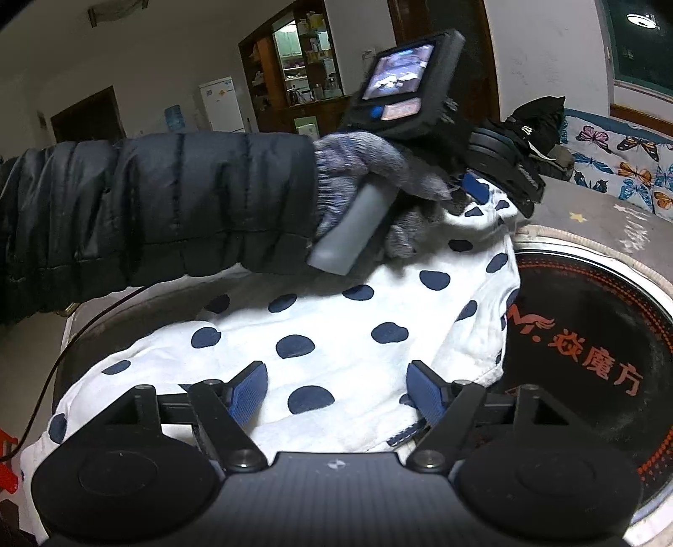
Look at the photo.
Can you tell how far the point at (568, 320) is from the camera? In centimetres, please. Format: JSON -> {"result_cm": 17.0}
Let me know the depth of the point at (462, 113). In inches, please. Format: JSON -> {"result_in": 6.4}
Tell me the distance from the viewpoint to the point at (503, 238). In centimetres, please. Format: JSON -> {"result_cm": 22.2}
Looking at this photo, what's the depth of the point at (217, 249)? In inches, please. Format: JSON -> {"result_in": 7.4}
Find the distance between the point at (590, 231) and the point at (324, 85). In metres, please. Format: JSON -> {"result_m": 2.860}
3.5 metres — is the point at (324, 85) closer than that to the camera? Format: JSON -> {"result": true}
